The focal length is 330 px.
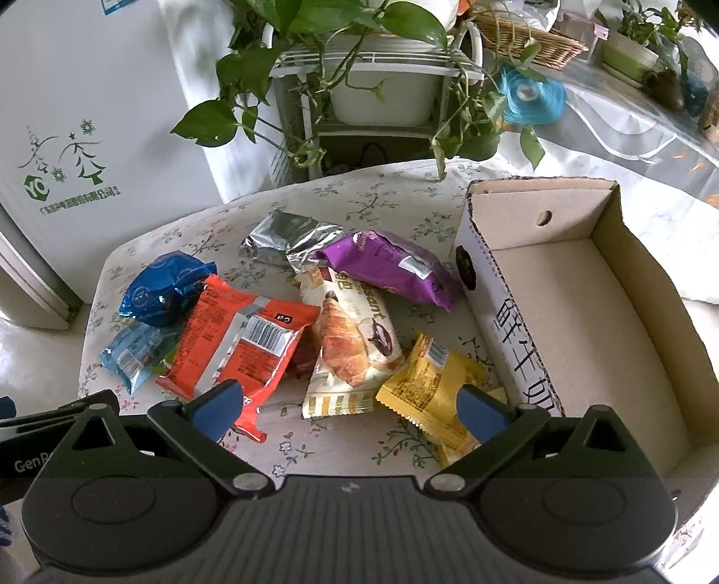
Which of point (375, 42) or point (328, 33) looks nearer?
point (328, 33)

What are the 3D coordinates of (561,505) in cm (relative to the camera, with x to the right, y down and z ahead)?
(3.7, 3.5, 4.2)

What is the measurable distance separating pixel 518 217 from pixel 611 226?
5.16 inches

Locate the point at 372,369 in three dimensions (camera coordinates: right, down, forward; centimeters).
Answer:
(1.4, 4.0, 20.9)

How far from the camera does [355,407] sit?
209mm

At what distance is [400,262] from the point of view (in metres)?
0.234

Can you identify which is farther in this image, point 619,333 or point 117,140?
point 117,140

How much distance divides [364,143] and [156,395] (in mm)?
734

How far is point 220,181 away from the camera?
0.358 m

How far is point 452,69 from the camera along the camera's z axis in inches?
10.01

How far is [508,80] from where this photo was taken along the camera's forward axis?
1.049ft

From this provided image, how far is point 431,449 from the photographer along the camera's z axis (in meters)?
0.216

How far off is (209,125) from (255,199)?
0.146 metres

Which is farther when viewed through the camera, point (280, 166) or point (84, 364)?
point (280, 166)

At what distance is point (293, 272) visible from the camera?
1.032 feet

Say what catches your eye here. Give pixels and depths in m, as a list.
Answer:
- empty cardboard box (579,324): 0.252 m

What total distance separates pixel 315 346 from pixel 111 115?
13.53 inches

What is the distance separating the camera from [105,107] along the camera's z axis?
0.244 meters
